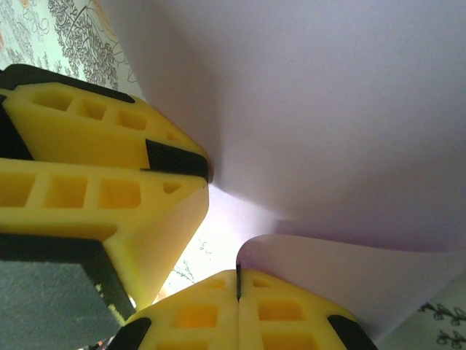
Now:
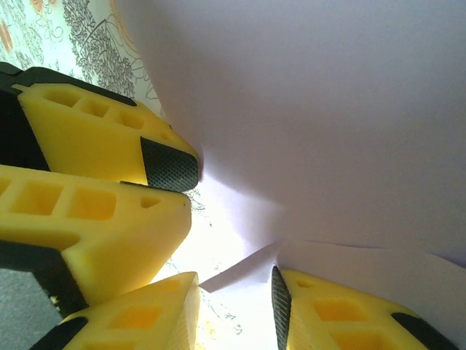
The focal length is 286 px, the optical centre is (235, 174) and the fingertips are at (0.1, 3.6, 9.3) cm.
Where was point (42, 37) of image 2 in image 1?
[30, 31]
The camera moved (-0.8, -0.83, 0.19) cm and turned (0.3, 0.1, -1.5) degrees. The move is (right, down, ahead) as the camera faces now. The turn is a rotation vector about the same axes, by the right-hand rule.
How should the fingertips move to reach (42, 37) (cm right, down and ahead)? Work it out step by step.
Match in image 1: (30, 31)
Lens distortion: small
Without the rotation = (30, 31) rotated by (-0.3, -0.1, 1.5) degrees = (34, 27)
Parallax in y = 27 - 37 = -10 px
Pixels from centre = 27 - 174 = -147 px
Depth = (focal length * move down - pixels from centre * move ahead) / parallax = (286 * (-0.83) - (-147) * 0.19) / (-10) = (-237.38 - (-27.93)) / (-10) = -209.45 / (-10) = 20.9 cm
Right of the camera ~ -14.3 cm
Down from the camera ~ -10.2 cm
From the fingertips = (right, down, depth) - fingertips = (-14.3, -10.2, 20.9) - (0.1, 3.6, 9.3) = (-14.4, -13.8, 11.6) cm
Between the fingers? no
